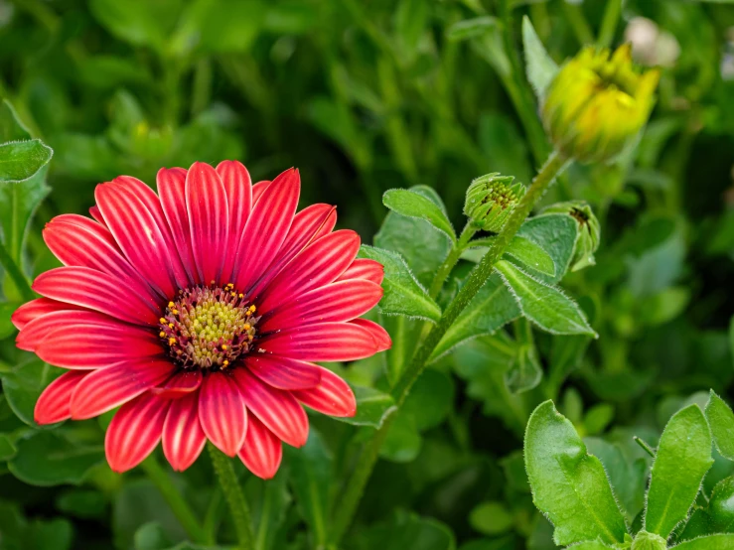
**Question:** I want to know how far the pink petal at pixel [96, 345] is from the camera. Roughly is fine.
**Answer:** 8 inches

**Question:** dist the pink petal at pixel [96, 345] to the flower stem at pixel [438, 335]? Roughly is fine.
**Answer:** 2 inches

**Question:** What's the distance to the point at [302, 376] from the camera position? Roughly is fine.
**Answer:** 8 inches

**Question:** I'm checking: the green leaf at pixel [569, 481] further than 20 inches from the camera? Yes or no?
**Answer:** No

**Question:** Range to the flower stem at pixel [438, 335]? Roughly is fine.
**Answer:** 9 inches

**Question:** Find the distance between the point at [161, 245] and the camera. Roughly is fine.
**Answer:** 9 inches

**Question:** What distance is there between the point at [302, 376] and the green leaf at pixel [569, 481]? Roughly is fine.
**Answer:** 2 inches

